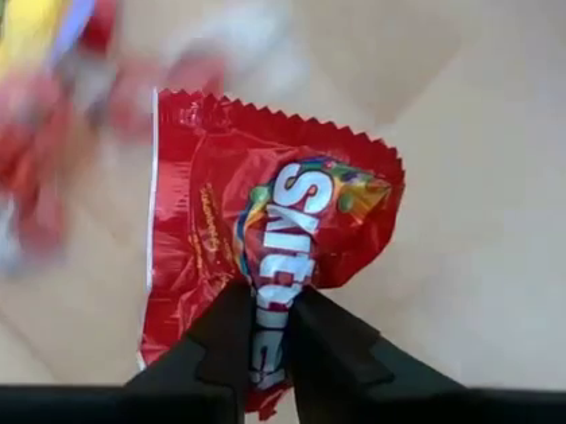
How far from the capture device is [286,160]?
0.095 meters

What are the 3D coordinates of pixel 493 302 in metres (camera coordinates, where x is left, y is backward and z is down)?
(-0.072, -0.160, 0.031)

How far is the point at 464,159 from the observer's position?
0.529 ft

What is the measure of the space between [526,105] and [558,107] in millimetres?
11

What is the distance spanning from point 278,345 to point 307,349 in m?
0.012

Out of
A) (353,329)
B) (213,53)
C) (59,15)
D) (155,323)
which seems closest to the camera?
(353,329)

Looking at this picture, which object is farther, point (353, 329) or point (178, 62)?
point (178, 62)

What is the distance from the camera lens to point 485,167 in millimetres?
162

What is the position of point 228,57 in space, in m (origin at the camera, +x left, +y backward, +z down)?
(0.019, -0.153, -0.054)

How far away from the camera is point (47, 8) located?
0.130 m

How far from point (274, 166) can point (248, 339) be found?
3.9 cm

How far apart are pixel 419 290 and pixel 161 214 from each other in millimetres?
97

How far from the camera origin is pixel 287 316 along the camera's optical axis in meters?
0.093

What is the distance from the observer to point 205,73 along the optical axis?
0.495ft

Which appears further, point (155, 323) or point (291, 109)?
point (291, 109)

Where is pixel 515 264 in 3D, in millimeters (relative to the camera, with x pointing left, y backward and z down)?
(-79, -161, 18)

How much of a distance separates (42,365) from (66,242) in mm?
44

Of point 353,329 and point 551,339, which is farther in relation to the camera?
point 551,339

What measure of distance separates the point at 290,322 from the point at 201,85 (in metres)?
0.094

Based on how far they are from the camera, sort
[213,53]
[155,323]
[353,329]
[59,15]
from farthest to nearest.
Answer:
[213,53], [59,15], [155,323], [353,329]

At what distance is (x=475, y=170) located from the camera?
0.530 ft

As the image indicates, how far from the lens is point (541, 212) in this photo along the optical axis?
0.163m

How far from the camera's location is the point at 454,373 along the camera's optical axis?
15.7 cm
